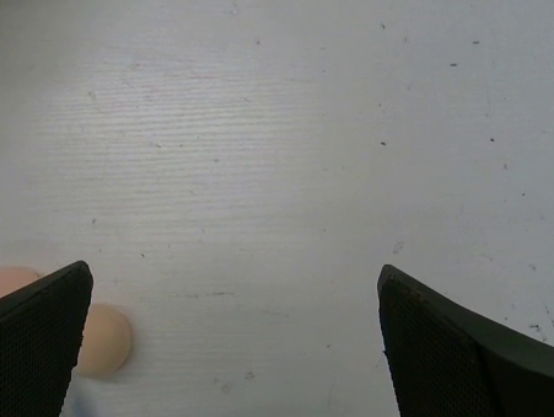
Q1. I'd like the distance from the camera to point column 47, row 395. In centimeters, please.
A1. About 11.5 cm.

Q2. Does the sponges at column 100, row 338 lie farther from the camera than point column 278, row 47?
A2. No.

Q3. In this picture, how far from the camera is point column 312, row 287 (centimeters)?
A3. About 29.4 cm.

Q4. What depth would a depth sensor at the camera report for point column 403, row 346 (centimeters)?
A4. About 12.6 cm.

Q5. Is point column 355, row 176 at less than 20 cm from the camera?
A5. No.

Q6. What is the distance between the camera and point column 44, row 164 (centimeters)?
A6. About 28.4 cm.

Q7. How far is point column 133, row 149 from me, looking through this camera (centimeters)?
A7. About 29.1 cm.

